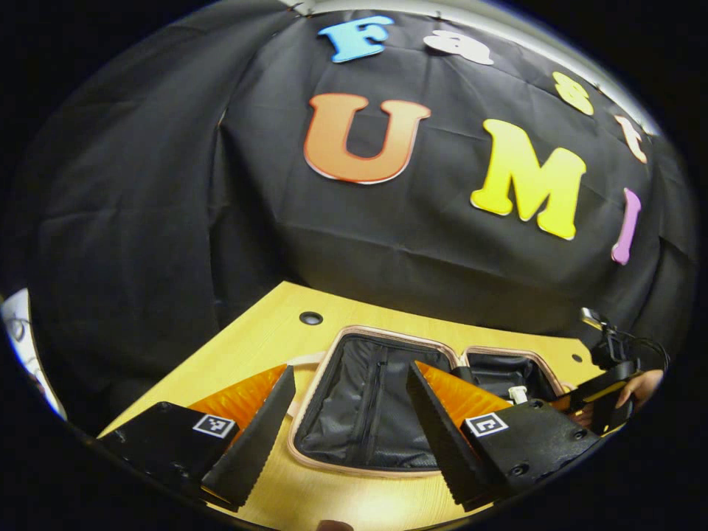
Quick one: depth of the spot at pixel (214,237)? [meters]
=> Roughly 0.600 m.
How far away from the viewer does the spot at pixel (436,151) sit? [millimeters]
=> I'd say 482 mm.
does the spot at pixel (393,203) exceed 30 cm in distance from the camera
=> Yes
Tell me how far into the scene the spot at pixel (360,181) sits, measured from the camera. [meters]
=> I'd estimate 0.530 m.
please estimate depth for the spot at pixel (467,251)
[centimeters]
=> I'd say 52.9 cm.
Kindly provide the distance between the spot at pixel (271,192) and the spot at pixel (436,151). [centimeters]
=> It comes to 43.0 cm.
